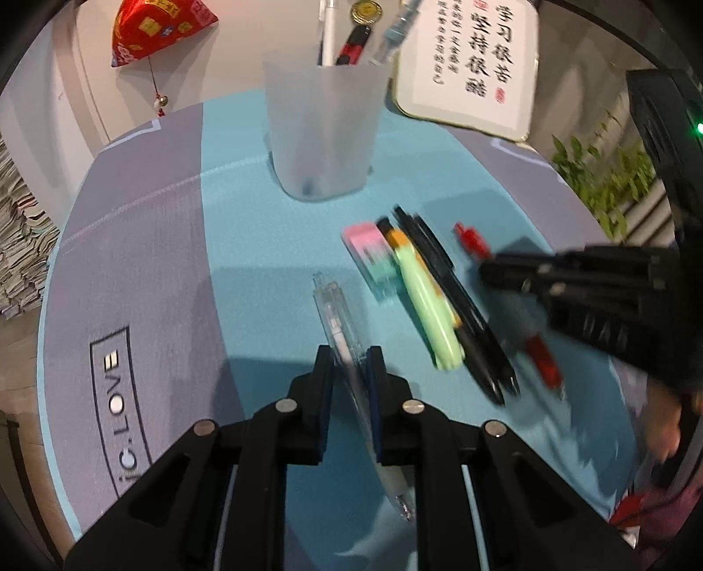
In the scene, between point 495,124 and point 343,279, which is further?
point 495,124

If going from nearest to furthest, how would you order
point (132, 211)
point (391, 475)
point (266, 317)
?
1. point (391, 475)
2. point (266, 317)
3. point (132, 211)

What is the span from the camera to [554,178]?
0.816 ft

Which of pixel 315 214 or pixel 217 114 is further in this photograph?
pixel 217 114

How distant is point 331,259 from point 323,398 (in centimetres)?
9.0

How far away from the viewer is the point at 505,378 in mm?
124

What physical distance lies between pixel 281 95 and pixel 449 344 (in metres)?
0.15

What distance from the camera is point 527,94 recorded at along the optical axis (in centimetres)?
22.7

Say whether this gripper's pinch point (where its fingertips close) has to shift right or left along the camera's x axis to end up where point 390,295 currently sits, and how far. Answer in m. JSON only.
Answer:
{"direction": "right", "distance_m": 0.021}

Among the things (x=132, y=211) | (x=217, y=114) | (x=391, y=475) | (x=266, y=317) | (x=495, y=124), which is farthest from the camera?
(x=495, y=124)

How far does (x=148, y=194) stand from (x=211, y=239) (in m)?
0.10

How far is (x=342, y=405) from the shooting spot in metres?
0.12

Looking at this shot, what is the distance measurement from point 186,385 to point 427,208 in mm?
190

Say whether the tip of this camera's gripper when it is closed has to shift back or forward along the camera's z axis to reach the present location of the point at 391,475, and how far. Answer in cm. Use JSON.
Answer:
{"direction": "back", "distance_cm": 3.2}

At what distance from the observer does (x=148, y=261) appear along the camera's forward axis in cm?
14.0

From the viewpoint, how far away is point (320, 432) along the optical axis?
0.231 feet

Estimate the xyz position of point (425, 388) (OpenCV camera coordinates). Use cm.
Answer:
(3.6, 5.1, 12.4)

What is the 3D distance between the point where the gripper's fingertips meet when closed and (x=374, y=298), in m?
0.03

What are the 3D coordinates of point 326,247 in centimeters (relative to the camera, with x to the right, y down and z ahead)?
(-1.6, -2.3, 15.9)

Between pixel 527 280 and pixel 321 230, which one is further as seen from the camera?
pixel 321 230

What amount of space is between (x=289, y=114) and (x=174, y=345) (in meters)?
0.14

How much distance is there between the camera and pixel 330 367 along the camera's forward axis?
0.10m

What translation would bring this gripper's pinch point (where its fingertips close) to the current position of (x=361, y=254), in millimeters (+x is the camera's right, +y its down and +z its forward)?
(5, -52, 16)

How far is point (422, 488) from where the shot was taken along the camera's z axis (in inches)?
1.87

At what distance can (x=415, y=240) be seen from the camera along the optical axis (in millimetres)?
163

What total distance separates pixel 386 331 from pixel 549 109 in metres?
0.85

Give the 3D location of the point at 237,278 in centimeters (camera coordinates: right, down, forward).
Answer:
(-6.5, -0.4, 14.2)
